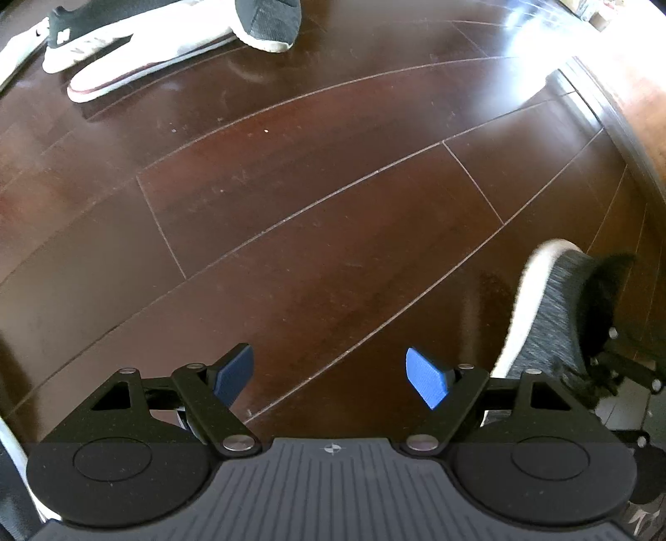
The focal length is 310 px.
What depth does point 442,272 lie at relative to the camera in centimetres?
28.6

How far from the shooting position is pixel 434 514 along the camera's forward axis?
0.04m

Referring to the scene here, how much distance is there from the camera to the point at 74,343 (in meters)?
0.20

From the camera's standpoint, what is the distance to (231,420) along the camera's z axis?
70 mm

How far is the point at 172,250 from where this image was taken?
0.24 metres

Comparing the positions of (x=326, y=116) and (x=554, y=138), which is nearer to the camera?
(x=326, y=116)

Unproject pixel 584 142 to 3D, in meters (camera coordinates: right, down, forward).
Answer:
(0.514, -0.281, 0.438)

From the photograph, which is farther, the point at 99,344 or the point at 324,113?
the point at 324,113

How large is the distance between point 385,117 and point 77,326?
1.220 ft

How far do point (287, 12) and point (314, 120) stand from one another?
15.9cm

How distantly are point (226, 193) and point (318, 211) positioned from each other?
83 millimetres

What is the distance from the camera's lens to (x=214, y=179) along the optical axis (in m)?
0.26

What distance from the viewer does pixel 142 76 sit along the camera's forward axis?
26.2 centimetres

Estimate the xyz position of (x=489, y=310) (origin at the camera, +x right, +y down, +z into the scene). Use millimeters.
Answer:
(159, 30, 291)

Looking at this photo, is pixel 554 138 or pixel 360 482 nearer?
pixel 360 482

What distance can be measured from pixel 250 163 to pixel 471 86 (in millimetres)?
351

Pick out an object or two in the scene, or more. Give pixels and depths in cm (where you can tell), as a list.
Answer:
- dark knit shoe (270, 21): 26.3 cm
- dark wooden floor (316, 207): 27.1 cm
- black-and-white sneaker (79, 28)

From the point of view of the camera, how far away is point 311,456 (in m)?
0.06
